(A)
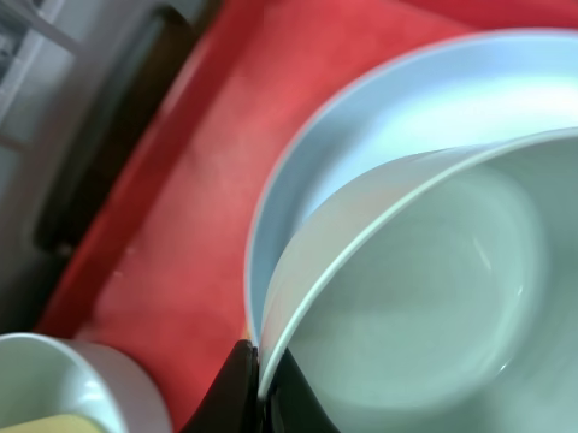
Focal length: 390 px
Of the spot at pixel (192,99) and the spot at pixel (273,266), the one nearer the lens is the spot at pixel (273,266).
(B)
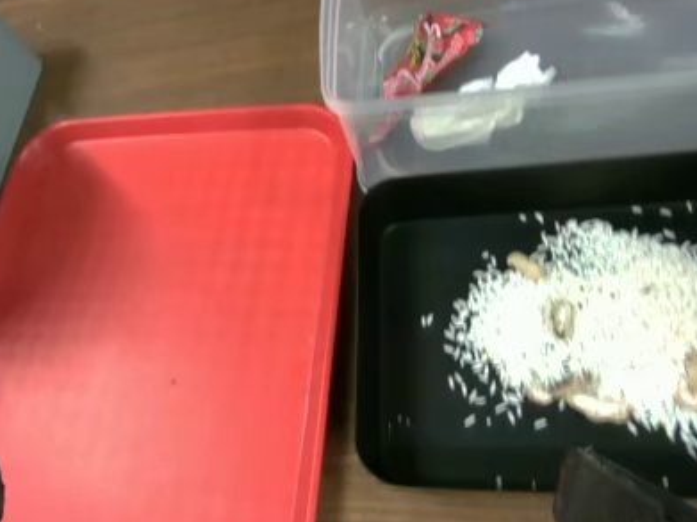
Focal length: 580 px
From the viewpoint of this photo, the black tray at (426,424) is 33.9 cm away.
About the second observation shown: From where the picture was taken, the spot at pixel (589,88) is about 30.5 cm away.
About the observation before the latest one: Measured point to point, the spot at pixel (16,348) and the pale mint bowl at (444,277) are 18.6 cm apart.
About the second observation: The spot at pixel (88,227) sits 44.3 cm from the camera.
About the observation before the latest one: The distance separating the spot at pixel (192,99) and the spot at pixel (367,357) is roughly 14.8 cm.
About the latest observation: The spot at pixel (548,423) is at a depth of 33.0 cm.
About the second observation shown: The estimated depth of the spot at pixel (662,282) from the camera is 35.2 cm.
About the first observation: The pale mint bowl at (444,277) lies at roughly 15.4 cm from the camera.
